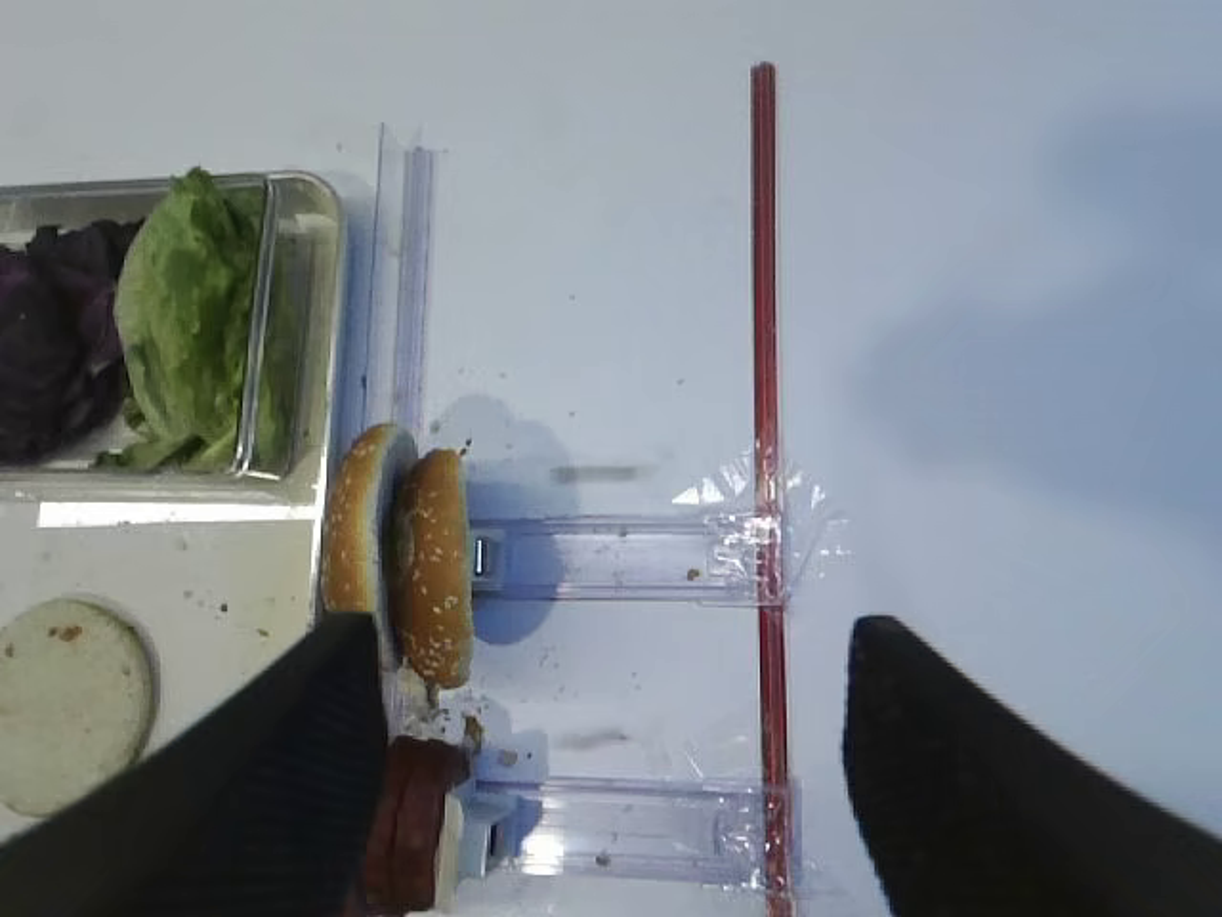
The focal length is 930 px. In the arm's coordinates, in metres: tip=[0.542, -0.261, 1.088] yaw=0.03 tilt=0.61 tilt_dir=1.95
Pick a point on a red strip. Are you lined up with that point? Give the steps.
Red strip: at (774, 707)
Spot straight below the gripper: (762, 634)
Gap right in the image ≈ 0.004 m
Gap up in the image ≈ -0.029 m
Image right, in the arm's axes = (cos(yaw), sin(yaw)) = (cos(0.03), sin(0.03)) = (1.000, 0.030)
Image up, in the arm's axes = (-sin(yaw), cos(yaw)) = (-0.030, 1.000)
Move = gap right × image right + gap up × image up = 0.004 × (1.000, 0.030) + (-0.029) × (-0.030, 1.000) = (0.005, -0.029) m
Goal = tip + move = (0.542, -0.261) + (0.005, -0.029) = (0.547, -0.290) m
Distance to move = √(0.005² + (-0.029)²) = 0.029 m
Lined up (within 0.02 m)? 0.029 ≥ 0.02, so no
